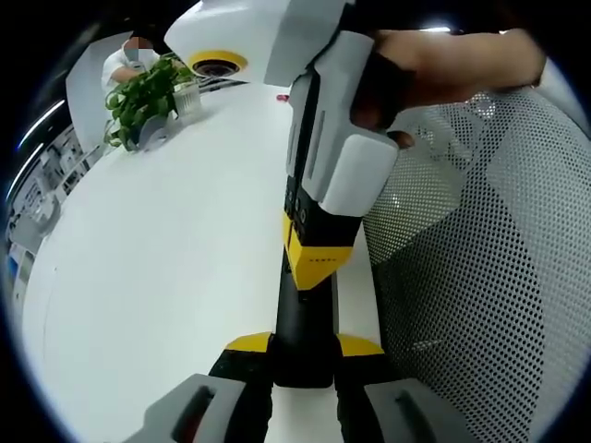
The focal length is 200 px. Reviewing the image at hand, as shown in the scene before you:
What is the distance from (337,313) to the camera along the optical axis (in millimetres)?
132

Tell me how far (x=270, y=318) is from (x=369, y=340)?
7.5 cm

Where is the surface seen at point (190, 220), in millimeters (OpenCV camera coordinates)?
(-132, -20, 195)

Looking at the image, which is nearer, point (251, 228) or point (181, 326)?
point (181, 326)

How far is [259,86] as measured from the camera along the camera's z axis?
858 mm

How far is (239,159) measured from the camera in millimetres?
274

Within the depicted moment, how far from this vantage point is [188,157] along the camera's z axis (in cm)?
29.6

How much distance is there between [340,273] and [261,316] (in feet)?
0.23

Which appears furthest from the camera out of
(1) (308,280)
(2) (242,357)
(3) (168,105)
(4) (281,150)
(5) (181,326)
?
(3) (168,105)

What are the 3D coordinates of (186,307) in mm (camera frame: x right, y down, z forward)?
(-101, 59, 134)

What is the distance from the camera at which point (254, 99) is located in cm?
58.4

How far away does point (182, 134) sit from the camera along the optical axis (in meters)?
0.40

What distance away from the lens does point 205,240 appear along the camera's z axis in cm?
17.7

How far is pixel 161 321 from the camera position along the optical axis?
12.3 cm

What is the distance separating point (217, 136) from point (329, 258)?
401 mm

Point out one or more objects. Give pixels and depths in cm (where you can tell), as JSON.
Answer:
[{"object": "mesh chair", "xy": [481, 277]}, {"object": "black remote", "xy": [303, 333], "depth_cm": 10.6}, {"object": "white table", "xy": [157, 257], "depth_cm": 16.3}, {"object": "green plant", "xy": [140, 97]}]

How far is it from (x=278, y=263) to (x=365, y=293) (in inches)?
2.96

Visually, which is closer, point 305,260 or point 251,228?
point 305,260
